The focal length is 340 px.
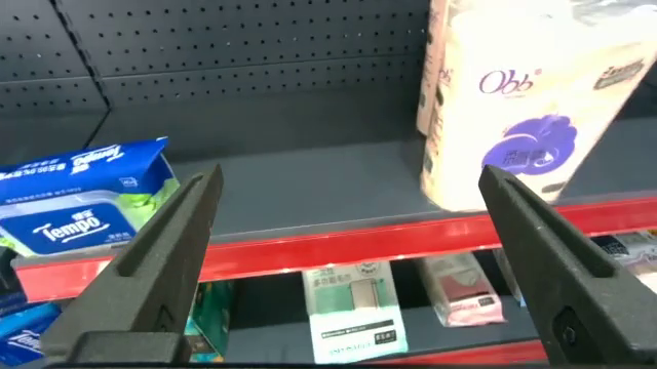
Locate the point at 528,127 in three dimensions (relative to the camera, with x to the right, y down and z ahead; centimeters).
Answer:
(16.8, -5.2, 28.6)

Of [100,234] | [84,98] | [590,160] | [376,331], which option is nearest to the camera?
[100,234]

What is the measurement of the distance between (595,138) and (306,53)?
38.2cm

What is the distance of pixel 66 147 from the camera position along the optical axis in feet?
1.53

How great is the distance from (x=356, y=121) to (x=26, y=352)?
0.70 meters

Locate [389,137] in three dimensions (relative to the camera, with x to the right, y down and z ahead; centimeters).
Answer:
(8.3, -7.0, 46.4)

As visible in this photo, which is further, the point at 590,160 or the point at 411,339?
the point at 411,339

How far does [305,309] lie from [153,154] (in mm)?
505

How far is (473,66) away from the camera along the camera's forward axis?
265mm

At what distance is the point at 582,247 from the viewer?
8.7 centimetres

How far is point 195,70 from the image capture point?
1.682 ft

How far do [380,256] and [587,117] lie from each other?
0.23m

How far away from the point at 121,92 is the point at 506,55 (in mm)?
529

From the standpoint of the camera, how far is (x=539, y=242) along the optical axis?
9.4cm

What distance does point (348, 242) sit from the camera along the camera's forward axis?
1.168 ft

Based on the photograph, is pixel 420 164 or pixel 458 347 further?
pixel 458 347

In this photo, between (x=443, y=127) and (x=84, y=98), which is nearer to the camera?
(x=443, y=127)

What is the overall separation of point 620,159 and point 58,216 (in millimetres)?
605

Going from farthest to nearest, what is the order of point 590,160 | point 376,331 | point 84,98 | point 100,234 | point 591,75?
1. point 376,331
2. point 84,98
3. point 590,160
4. point 100,234
5. point 591,75

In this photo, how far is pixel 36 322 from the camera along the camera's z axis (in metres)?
0.56

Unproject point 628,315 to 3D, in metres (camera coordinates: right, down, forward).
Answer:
(0.061, 0.026, 0.070)

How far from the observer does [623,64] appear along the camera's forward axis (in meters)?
0.26

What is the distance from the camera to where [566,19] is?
0.784 ft
